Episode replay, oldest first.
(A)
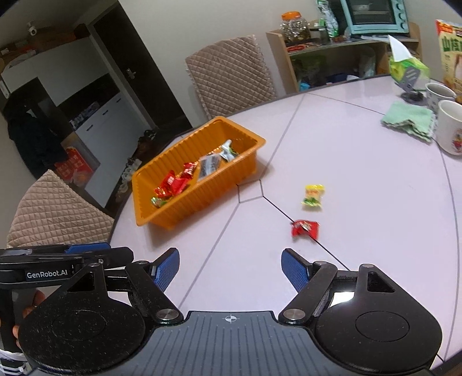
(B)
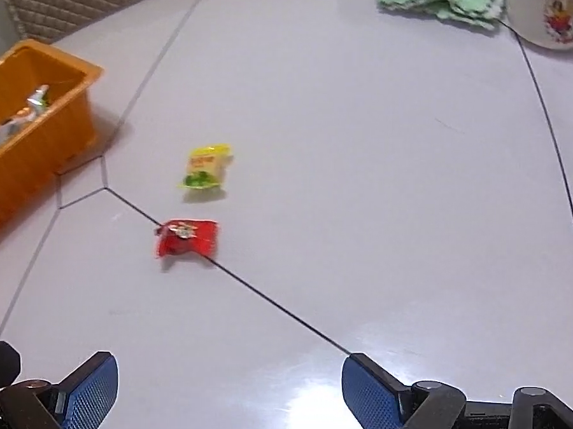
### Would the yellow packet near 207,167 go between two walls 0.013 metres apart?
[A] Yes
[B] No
B

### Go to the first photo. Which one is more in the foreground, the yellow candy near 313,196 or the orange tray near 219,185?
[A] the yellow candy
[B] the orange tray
A

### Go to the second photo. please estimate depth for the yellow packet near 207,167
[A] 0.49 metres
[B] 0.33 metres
B

